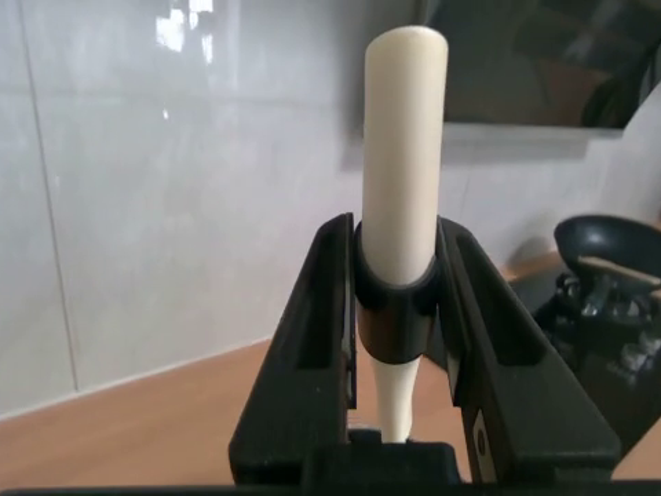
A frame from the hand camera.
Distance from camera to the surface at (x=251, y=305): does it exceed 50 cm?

yes

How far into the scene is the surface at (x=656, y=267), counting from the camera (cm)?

approx. 93.7 cm

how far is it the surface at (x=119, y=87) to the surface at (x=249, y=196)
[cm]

approx. 23.0 cm

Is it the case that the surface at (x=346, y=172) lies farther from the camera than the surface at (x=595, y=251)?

no

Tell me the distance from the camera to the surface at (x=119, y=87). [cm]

approx. 53.6 cm

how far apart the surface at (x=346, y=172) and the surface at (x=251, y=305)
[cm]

approx. 28.4 cm

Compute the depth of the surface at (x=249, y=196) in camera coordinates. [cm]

approx. 69.9 cm

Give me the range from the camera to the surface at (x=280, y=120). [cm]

approx. 67.9 cm

